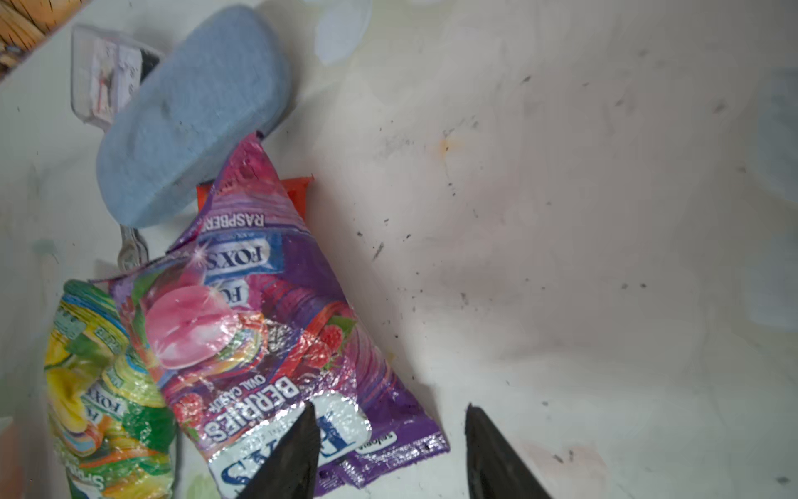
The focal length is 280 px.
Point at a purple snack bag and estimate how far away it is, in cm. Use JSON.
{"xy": [250, 340], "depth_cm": 12.5}
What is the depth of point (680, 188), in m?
0.10
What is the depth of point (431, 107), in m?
0.14
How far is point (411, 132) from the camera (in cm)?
14.3
